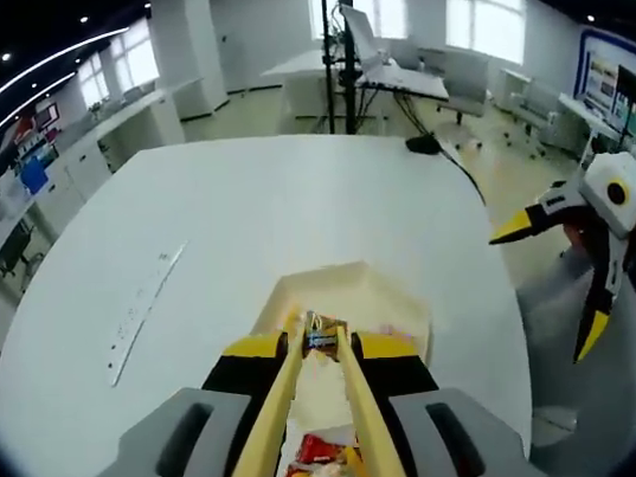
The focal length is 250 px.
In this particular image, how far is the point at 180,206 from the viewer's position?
20.20 inches

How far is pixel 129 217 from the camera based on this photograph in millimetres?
511

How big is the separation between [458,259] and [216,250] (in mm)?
405

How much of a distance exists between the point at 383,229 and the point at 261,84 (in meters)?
4.656

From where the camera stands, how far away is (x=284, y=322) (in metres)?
0.308

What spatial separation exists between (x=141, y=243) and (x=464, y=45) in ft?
16.059

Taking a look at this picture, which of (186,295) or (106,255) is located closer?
(186,295)

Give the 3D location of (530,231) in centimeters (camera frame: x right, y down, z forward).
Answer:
(20.1, -0.3, 17.4)

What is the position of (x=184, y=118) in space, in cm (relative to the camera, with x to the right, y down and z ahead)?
(-230.9, -202.8, 350.1)

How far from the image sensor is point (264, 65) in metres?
3.637

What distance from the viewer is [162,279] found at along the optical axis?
0.373 meters

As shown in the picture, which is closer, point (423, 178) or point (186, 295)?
point (186, 295)

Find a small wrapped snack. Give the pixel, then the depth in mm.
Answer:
(322,334), 123 mm

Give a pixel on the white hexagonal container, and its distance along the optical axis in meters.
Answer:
(392, 301), 0.306 meters

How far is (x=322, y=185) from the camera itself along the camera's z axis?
0.513 metres

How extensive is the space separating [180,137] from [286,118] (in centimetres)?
136.3

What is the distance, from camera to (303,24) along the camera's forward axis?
3.016 m

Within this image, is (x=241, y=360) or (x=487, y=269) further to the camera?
(x=487, y=269)

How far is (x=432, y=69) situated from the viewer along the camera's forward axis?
299.3 cm

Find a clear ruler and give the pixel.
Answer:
(145, 305)
